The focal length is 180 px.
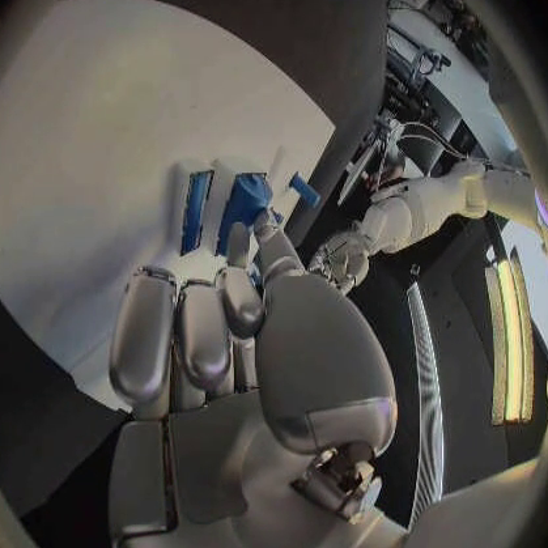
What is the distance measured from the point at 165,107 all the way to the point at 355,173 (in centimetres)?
163.1

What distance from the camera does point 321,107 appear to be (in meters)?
0.188

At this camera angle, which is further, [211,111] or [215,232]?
[215,232]

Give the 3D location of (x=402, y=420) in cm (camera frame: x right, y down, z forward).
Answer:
(107.3, 92.4, 101.7)

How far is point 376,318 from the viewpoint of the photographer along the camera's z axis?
57.47 inches

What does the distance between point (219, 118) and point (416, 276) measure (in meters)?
2.942

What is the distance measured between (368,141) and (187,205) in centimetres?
167.0

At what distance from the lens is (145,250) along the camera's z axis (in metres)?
0.101

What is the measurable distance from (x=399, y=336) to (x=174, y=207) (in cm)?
208.7

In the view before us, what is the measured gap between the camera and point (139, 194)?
77 mm

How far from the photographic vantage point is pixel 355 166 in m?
1.350

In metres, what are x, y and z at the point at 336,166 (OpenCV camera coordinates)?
(0.187, -0.253, 0.468)

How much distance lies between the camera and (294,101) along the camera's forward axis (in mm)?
142

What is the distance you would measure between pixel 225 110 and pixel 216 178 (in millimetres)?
38

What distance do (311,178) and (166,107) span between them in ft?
1.032

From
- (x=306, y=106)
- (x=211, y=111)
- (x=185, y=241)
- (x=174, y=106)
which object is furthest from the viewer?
(x=306, y=106)

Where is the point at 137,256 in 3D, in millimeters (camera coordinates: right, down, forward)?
(-93, -11, 98)

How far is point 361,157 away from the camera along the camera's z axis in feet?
4.316

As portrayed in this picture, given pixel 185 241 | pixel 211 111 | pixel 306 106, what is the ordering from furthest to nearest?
1. pixel 306 106
2. pixel 185 241
3. pixel 211 111

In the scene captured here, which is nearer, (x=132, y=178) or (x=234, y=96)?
(x=132, y=178)

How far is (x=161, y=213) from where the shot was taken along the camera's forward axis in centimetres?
9.9

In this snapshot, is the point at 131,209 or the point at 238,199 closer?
the point at 131,209

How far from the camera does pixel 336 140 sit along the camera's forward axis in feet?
1.050
